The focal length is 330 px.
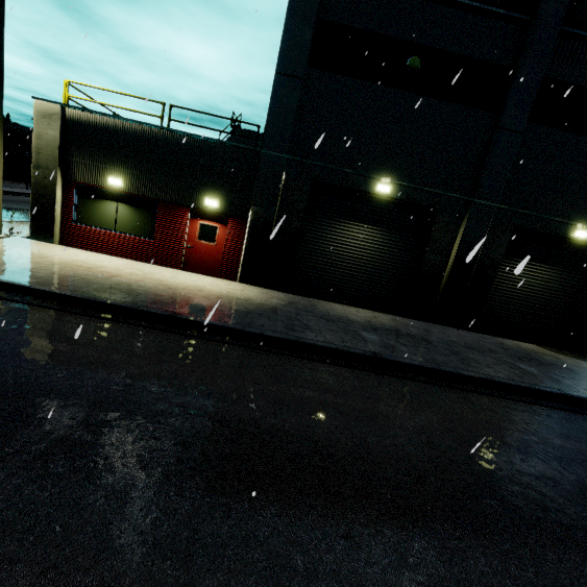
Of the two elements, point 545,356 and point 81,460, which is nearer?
point 81,460

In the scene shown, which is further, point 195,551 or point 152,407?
point 152,407

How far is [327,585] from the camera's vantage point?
9.54 ft

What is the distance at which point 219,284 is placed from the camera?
1210 cm

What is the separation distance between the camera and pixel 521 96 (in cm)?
1207

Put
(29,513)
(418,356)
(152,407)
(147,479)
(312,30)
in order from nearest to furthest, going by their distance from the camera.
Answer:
(29,513)
(147,479)
(152,407)
(418,356)
(312,30)

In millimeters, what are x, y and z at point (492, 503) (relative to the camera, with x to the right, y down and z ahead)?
(2645, 2796, 4475)

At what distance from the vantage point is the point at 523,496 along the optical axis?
4757 millimetres

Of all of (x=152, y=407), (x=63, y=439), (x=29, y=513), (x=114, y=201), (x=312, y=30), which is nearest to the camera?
(x=29, y=513)

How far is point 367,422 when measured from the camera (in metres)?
5.70

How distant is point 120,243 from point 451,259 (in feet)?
42.2

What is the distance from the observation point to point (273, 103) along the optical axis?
11.7 meters

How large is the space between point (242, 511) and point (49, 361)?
13.4 ft

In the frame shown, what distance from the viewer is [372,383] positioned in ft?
24.1

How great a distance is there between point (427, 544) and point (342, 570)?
3.67ft

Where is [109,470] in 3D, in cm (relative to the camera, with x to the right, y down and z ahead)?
(-200, 194, 352)

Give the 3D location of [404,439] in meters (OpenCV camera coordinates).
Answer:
(1.80, 2.39, 5.46)

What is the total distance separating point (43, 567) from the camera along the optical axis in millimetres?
2501

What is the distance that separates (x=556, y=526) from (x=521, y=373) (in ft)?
20.3

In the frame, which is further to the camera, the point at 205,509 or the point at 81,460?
the point at 81,460

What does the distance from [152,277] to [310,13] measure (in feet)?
33.2

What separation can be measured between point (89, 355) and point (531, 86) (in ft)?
51.5

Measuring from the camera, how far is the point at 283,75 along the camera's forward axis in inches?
457
